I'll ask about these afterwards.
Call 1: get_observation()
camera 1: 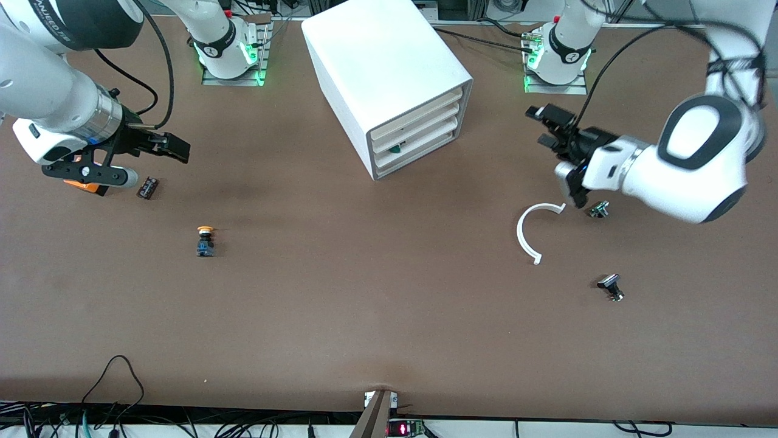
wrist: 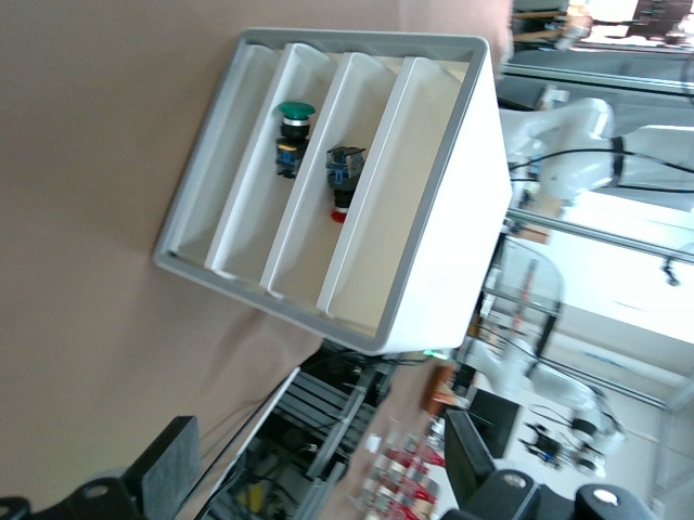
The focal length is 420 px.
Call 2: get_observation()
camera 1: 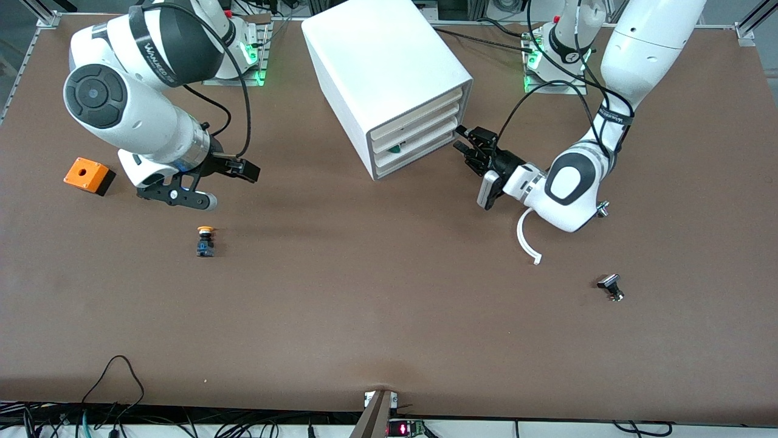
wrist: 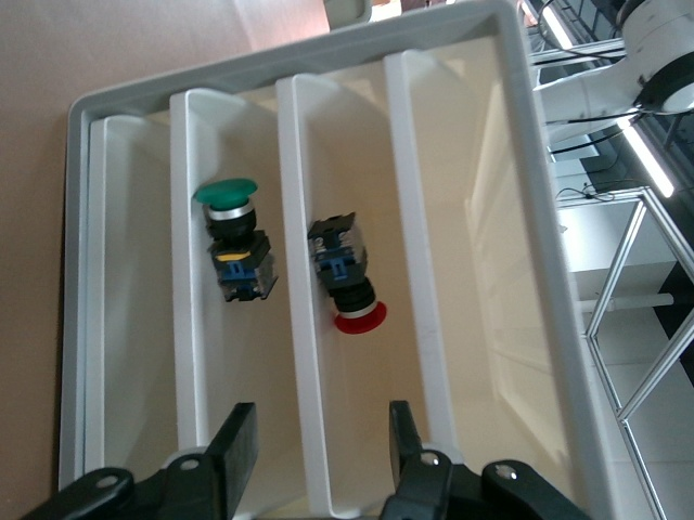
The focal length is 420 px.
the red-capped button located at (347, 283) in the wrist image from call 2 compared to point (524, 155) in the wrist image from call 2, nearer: point (524, 155) in the wrist image from call 2
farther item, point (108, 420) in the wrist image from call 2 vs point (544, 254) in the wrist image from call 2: point (108, 420) in the wrist image from call 2
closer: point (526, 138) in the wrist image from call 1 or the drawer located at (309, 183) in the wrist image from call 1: the drawer located at (309, 183) in the wrist image from call 1
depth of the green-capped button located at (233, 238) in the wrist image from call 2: 10.7 inches
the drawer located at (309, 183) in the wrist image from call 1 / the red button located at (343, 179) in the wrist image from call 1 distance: 1.6 inches
